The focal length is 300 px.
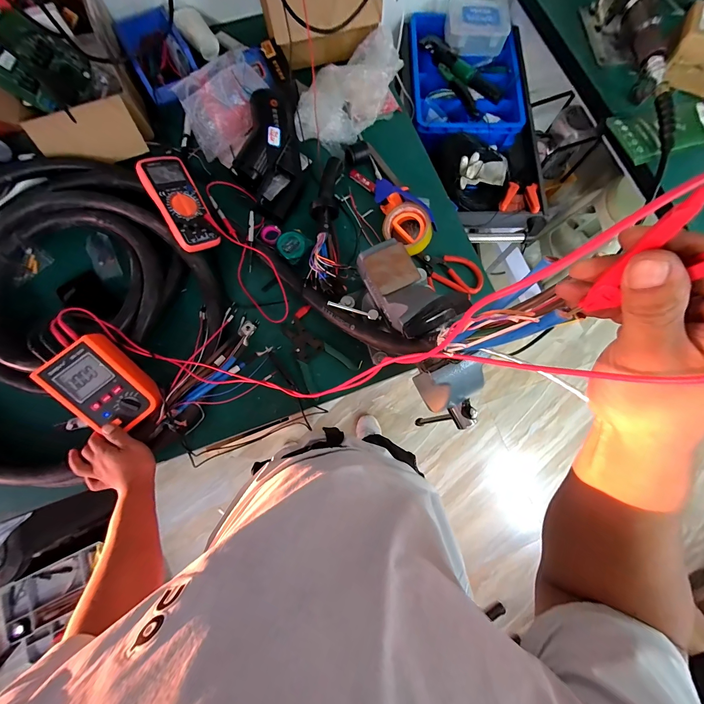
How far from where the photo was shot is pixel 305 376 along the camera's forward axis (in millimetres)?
585

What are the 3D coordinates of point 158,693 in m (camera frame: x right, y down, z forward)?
(-0.103, 0.181, 0.160)

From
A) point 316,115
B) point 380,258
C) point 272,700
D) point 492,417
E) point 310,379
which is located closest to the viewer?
point 272,700

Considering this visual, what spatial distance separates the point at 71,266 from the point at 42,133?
10.28 inches

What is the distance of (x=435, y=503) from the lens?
0.443 meters

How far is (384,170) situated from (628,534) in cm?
71.7

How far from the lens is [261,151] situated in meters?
0.619

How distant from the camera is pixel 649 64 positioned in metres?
0.664

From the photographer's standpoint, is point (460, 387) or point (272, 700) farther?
point (460, 387)

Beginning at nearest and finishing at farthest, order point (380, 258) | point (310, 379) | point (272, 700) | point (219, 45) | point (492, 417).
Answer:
point (272, 700), point (380, 258), point (310, 379), point (219, 45), point (492, 417)

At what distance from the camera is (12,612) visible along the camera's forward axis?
104.2cm

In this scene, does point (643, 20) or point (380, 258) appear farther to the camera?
point (643, 20)

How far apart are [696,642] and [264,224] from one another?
1969 millimetres

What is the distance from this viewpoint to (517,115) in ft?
2.750

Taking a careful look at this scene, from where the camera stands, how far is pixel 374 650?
0.165m

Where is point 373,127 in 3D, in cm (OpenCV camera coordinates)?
(5.0, -53.1, 71.5)

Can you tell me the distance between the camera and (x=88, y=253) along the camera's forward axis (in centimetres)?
62.6

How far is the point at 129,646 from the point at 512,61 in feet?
4.490

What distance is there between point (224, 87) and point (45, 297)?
1.865 feet

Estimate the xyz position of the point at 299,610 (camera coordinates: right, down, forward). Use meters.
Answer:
(-0.034, 0.166, 0.194)

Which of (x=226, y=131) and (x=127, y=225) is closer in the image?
(x=127, y=225)

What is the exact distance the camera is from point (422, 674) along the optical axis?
0.161 m

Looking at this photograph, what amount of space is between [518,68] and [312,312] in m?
0.942
